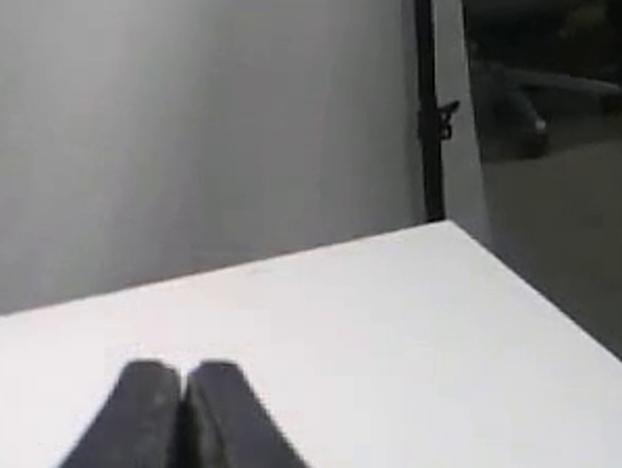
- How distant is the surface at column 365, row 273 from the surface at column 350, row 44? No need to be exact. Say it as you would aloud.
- Seventeen inches
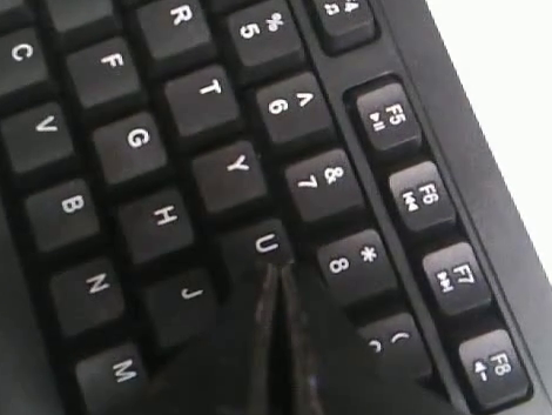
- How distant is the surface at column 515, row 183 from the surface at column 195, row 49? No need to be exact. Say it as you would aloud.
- Four inches
